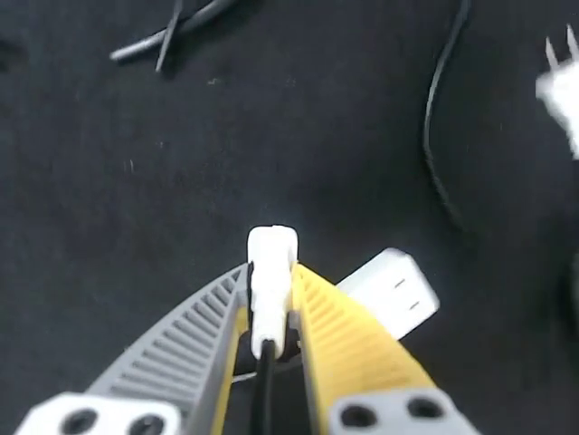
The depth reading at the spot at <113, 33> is 16.3 centimeters.
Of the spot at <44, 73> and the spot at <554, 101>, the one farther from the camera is the spot at <554, 101>.
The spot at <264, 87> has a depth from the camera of 17.6 centimeters.
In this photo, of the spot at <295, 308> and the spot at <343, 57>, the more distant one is the spot at <343, 57>.
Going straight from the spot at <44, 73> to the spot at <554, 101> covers 22.9 centimeters.
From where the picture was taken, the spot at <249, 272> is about 12.9 centimeters away.
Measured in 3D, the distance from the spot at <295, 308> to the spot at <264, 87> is 9.9 centimeters.
